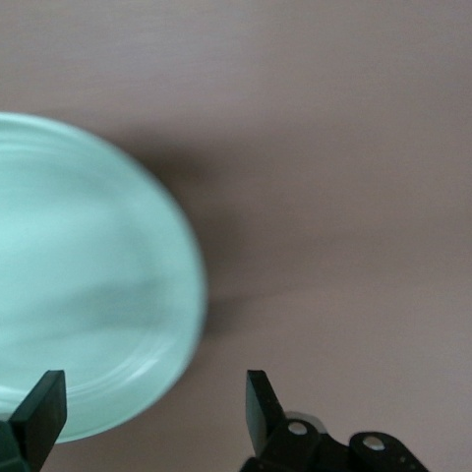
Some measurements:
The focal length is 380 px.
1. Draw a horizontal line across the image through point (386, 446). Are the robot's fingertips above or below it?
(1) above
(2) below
(1)
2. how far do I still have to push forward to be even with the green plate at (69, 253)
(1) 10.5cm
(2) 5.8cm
(2)
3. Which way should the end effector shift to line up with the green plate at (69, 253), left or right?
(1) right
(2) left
(2)
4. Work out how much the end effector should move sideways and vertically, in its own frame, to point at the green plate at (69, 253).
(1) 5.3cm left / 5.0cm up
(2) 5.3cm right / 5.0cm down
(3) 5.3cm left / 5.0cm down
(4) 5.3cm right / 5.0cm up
(1)
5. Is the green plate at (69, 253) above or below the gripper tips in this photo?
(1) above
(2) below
(1)
